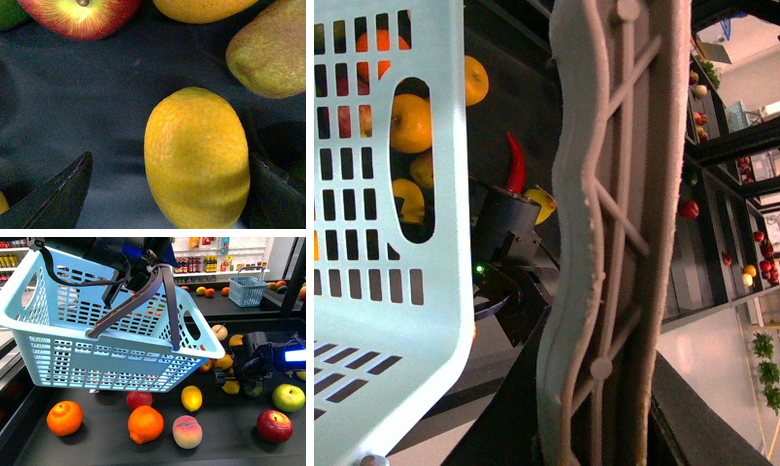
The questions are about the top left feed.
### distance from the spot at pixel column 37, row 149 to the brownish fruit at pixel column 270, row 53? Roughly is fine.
roughly 180 mm

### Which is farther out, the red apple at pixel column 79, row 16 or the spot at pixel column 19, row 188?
the spot at pixel column 19, row 188

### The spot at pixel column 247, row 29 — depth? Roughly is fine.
roughly 105 mm

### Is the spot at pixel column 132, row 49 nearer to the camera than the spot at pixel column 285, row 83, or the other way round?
the spot at pixel column 285, row 83

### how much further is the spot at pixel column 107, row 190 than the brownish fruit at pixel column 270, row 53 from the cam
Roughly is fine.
roughly 54 mm

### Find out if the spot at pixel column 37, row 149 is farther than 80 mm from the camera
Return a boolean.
true

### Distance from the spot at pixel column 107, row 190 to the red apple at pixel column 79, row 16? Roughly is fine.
roughly 123 mm

